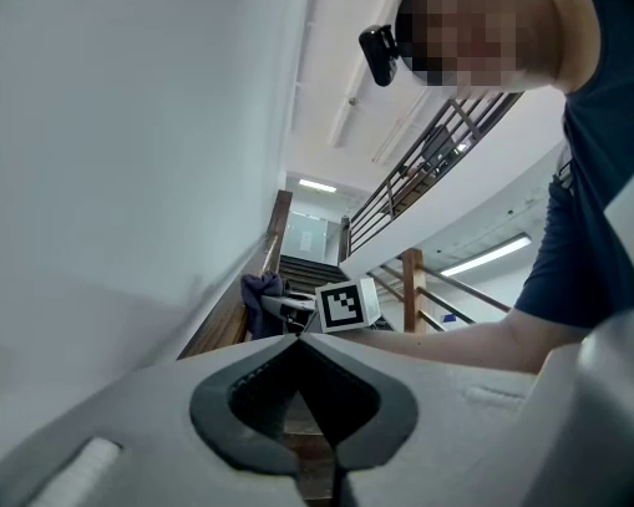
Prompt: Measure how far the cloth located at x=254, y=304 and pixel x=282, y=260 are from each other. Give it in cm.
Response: 272 centimetres

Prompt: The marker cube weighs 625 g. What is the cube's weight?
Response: 625 g

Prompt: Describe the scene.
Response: The view looks up an indoor staircase with white walls, wooden rails and lit ceiling lights. A person in a dark blue top, whose face is pixelated, leans in from the right. A white cube with a black-and-white marker and a dark purple cloth sit beyond the dark gripper jaws.

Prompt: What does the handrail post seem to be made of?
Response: Brown wood

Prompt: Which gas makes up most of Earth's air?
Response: Nitrogen

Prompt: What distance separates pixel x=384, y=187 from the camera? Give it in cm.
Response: 279 centimetres

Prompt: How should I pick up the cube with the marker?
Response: Grip it gently by its sides and keep the printed pattern uncovered.

